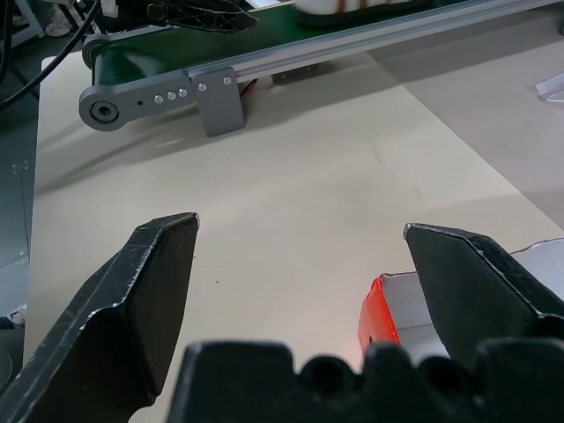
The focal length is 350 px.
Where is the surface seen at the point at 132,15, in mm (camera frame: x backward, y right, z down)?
(-282, -119, -159)

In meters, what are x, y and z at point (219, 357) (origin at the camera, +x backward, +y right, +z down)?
(-0.049, -0.008, 0.021)

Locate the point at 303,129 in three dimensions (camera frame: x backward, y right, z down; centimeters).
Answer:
(-33.8, 2.5, -7.8)

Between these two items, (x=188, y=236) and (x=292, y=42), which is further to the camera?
(x=292, y=42)

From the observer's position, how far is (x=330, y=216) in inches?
10.63

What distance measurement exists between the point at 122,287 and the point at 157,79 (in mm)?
265

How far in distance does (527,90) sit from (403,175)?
0.186 m

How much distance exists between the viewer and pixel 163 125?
0.351 m

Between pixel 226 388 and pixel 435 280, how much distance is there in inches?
2.60

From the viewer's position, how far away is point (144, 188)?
306 millimetres

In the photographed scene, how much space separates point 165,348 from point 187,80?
26.2 centimetres

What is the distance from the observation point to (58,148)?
13.51 inches

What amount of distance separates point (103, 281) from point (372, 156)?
0.277 metres

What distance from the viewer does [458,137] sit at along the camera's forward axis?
31.5cm

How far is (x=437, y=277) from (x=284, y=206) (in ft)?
0.641

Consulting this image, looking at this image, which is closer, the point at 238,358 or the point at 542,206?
the point at 238,358

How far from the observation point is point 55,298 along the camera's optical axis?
0.246m

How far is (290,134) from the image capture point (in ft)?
1.094

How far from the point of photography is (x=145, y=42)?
330 mm

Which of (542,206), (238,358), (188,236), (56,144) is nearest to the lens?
(238,358)

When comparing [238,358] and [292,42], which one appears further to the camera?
[292,42]

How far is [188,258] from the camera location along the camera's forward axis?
94mm

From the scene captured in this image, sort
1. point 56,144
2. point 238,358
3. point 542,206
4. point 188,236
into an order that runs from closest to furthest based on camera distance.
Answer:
point 238,358 < point 188,236 < point 542,206 < point 56,144
